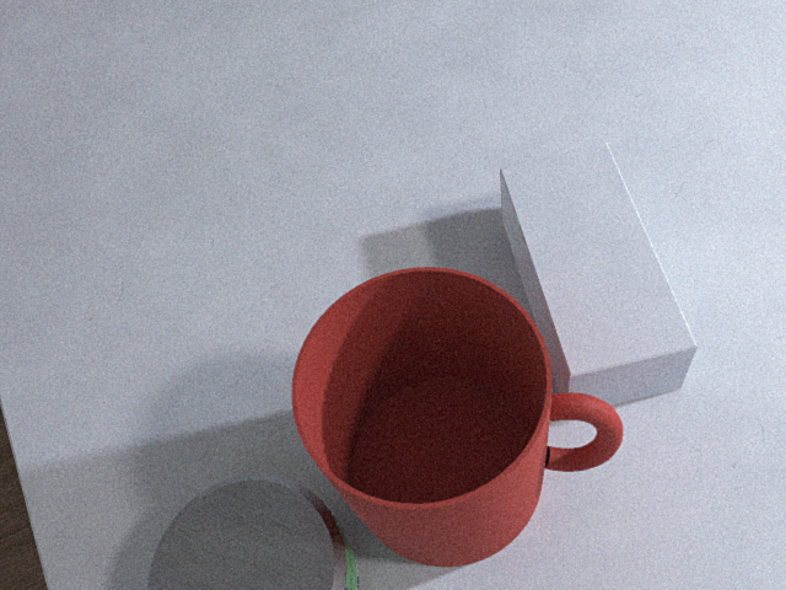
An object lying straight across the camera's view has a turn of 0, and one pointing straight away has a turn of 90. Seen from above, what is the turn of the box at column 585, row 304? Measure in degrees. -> 79
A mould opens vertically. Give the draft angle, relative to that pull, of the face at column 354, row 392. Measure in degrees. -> 1
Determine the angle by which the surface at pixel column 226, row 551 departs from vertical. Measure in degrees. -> 90
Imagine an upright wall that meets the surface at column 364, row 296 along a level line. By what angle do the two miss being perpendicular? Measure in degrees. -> 90
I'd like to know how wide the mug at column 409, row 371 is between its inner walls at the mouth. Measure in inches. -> 3.5
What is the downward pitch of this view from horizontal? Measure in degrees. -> 59
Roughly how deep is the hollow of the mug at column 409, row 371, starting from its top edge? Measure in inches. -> 3.8
